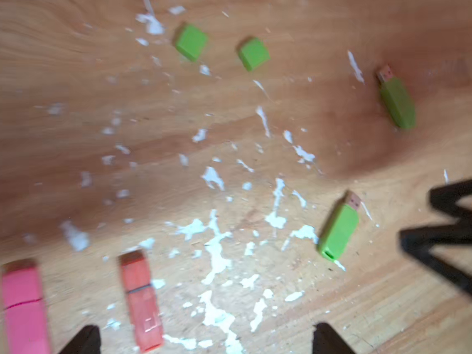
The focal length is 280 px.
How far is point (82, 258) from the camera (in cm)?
17.4
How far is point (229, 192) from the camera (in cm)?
20.5
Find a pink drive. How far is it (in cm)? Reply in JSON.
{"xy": [25, 320], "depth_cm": 15.8}
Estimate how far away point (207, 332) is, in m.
0.198
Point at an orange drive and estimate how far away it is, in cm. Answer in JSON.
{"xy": [141, 307], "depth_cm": 17.5}
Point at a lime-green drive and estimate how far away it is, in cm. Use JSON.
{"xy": [338, 229], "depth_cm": 22.8}
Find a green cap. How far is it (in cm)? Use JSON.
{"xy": [190, 41], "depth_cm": 19.4}
